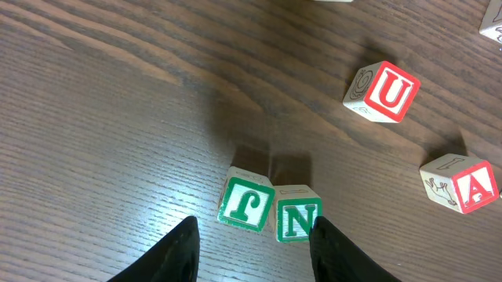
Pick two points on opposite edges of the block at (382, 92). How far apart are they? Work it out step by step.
Real span ≈ 4.0 cm
Endpoints: (355, 77), (409, 108)
Apparent span = √((409 - 355)² + (108 - 77)²) = 62 px
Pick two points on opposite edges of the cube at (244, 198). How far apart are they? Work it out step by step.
Real span ≈ 3.1 cm
Endpoints: (222, 193), (270, 206)
Apparent span = √((270 - 222)² + (206 - 193)²) = 50 px
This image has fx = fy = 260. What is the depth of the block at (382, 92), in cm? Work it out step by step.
Depth = focal length · real span / apparent span = 260 · 4.0 / 62 = 16.8 cm
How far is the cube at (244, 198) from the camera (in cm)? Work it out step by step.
Depth = focal length · real span / apparent span = 260 · 3.1 / 50 = 16.1 cm
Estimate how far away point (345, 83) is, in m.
0.188
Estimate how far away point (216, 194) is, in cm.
18.6
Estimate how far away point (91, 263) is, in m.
0.181
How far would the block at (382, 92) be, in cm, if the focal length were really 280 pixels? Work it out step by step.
Depth = focal length · real span / apparent span = 280 · 4.0 / 62 = 18.1 cm
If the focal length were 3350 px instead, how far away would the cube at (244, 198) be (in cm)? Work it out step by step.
Depth = focal length · real span / apparent span = 3350 · 3.1 / 50 = 207.7 cm
